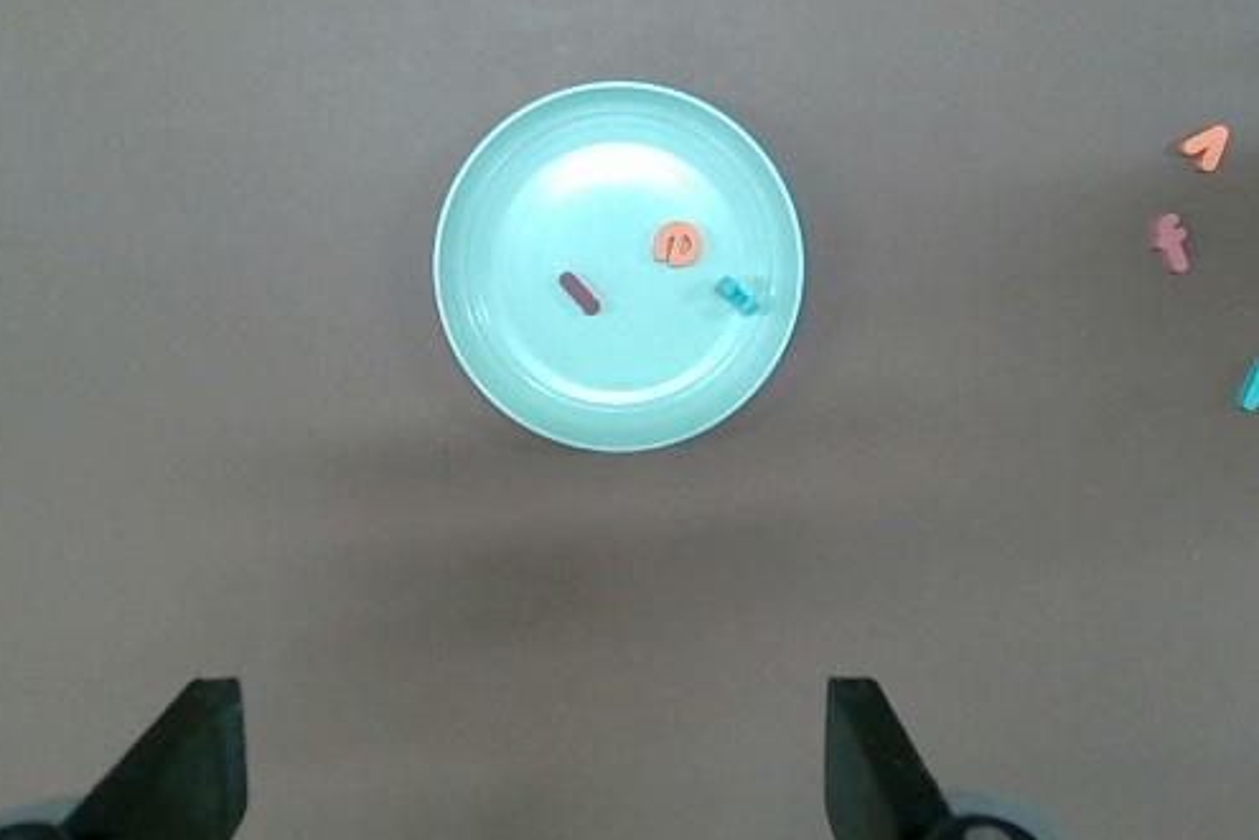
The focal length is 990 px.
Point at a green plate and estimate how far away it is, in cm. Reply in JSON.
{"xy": [520, 380], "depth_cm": 54.0}
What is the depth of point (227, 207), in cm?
54.3
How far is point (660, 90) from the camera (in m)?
0.512
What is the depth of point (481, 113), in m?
0.539
